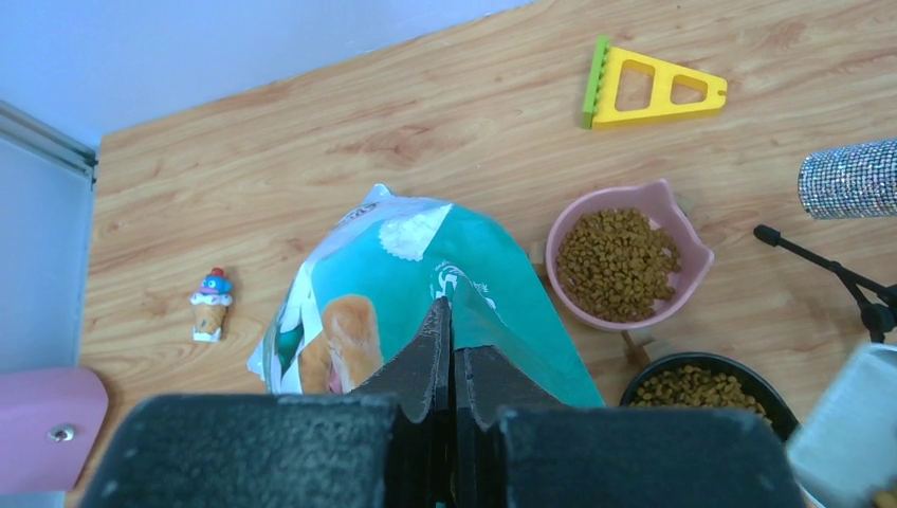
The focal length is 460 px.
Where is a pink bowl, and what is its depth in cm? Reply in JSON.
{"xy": [652, 198], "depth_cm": 40.0}
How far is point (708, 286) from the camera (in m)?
0.416
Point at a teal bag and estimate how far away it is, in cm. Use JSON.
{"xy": [357, 325], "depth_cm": 17.8}
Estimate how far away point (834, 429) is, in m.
0.149
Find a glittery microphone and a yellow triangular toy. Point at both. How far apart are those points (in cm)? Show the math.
Glittery microphone: at (848, 174), depth ~ 22.8 cm
Yellow triangular toy: at (615, 58), depth ~ 48.8 cm
Offset across the image ~ 17.4 cm
Depth offset = 48.8 - 22.8 = 26.0 cm
Total distance = sqrt(offset across the image**2 + depth offset**2) = sqrt(17.4**2 + 26.0**2) = 31.3 cm
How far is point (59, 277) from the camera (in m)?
0.586
